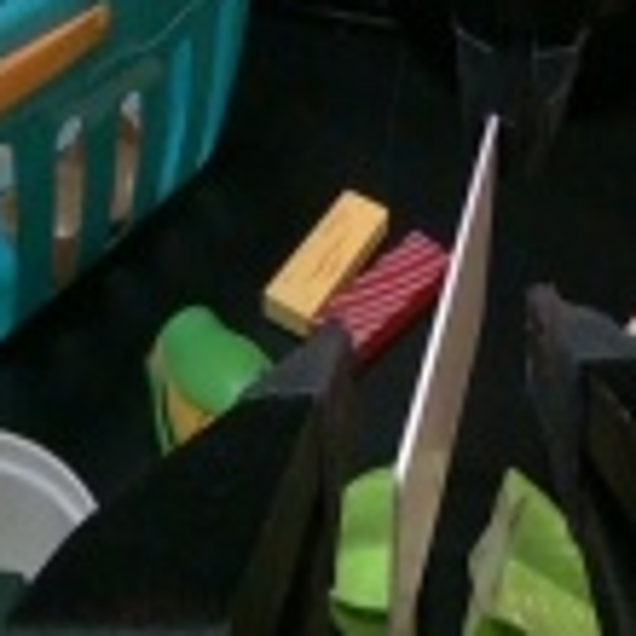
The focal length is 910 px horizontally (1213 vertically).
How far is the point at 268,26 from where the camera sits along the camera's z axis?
0.593 meters

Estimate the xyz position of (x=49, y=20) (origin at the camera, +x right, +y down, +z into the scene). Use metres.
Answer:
(-0.092, -0.077, 0.318)

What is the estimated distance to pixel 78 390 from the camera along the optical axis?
1.290 feet

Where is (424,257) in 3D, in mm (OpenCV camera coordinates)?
(52, -22, 434)

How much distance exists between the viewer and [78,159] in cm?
38.0

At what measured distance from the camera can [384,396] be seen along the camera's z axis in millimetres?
395

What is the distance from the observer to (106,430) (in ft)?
1.245

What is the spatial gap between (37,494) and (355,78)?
324 mm

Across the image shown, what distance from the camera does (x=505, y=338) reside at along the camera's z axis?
1.373ft

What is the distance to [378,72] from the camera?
563 millimetres

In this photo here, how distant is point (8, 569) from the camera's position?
30.6 centimetres

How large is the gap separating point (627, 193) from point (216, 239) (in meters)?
0.227

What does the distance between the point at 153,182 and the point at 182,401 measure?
121 mm

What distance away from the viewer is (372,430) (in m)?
0.384

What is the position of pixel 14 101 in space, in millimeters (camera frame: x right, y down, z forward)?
(-101, -55, 313)
